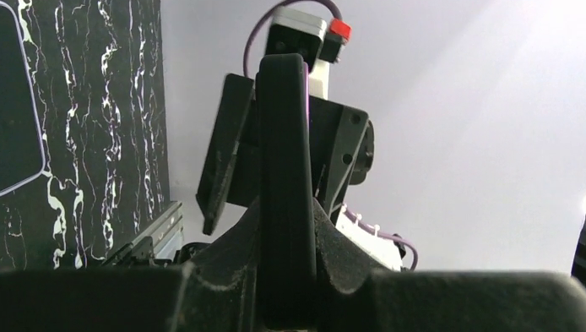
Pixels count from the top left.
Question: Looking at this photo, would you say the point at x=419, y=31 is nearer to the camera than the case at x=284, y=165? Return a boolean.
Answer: false

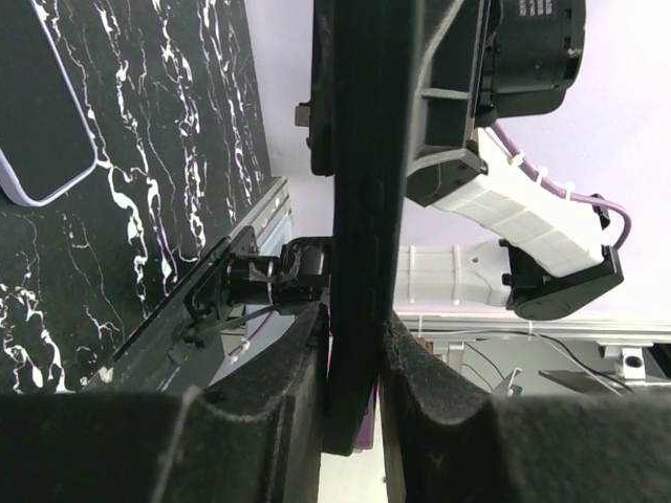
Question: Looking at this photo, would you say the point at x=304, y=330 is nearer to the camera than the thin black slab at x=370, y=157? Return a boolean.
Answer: false

